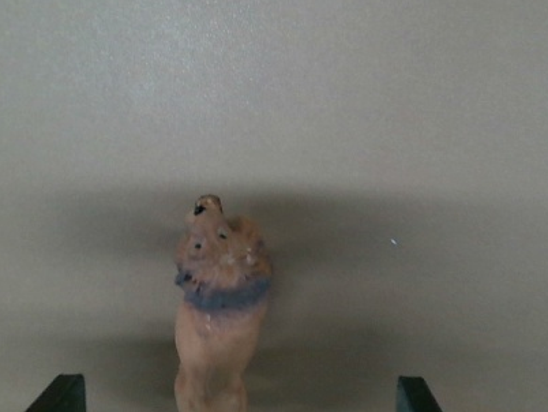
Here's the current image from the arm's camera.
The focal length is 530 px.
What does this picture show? A small tan animal figurine with a dark grey band around its neck sits on a plain greyish-beige surface, with two dark gripper tips at the bottom edge.
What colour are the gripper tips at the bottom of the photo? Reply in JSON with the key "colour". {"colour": "black"}
please estimate depth for the lion statue at (222,326)
Answer in centimetres. approximately 18 centimetres
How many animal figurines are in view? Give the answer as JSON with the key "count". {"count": 1}
